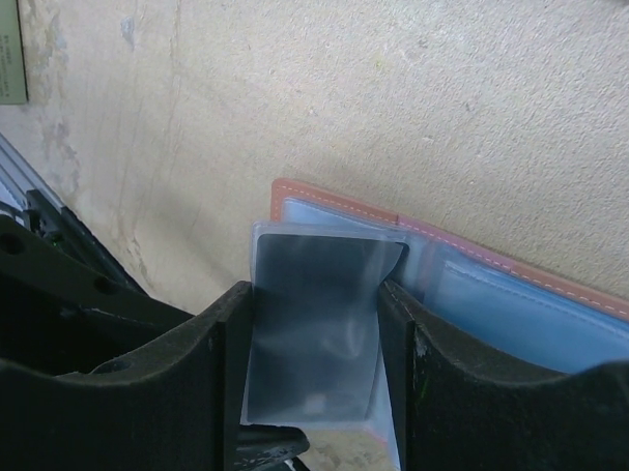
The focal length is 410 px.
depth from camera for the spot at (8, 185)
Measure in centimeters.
50.3 centimeters
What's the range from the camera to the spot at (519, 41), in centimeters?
10.9 centimeters
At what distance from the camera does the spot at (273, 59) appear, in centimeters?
16.9 centimeters
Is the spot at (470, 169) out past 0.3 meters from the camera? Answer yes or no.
no
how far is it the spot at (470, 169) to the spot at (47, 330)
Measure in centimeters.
15.2 centimeters
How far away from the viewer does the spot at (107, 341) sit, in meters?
0.148 meters
